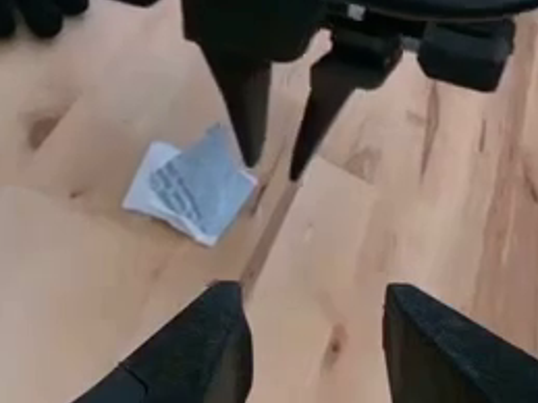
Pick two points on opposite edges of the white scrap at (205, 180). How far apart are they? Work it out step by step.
Real span ≈ 6.1 cm
Edges: (147, 153), (248, 201)
Apparent span = √((248 − 147)² + (201 − 153)²) = 112 px
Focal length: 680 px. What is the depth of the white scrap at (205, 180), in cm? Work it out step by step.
Distance from the camera = focal length × real span ÷ apparent span = 680 × 6.1 ÷ 112 = 37.0 cm
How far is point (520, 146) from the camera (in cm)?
48.6
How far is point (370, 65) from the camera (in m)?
0.288
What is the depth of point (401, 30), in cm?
27.4
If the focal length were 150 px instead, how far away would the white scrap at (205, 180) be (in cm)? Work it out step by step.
Distance from the camera = focal length × real span ÷ apparent span = 150 × 6.1 ÷ 112 = 8.2 cm
